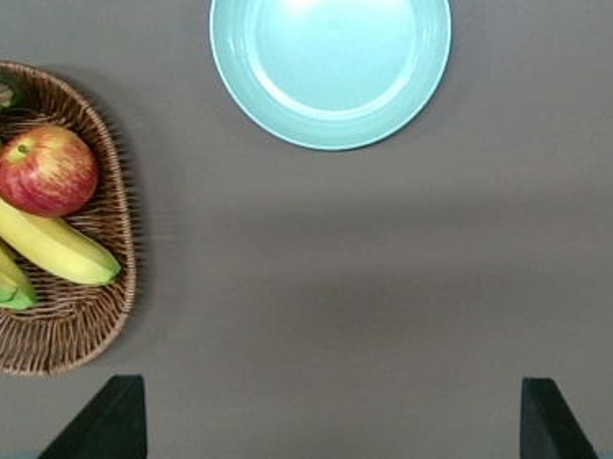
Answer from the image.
<question>If I crop the image to keep only what lies right of the gripper, will the red apple near (45,169) still be in the crop?</question>
<answer>No</answer>
<question>When adding a border on one side to centre the red apple near (45,169), which side is left without a border, left or right?</question>
<answer>Right</answer>
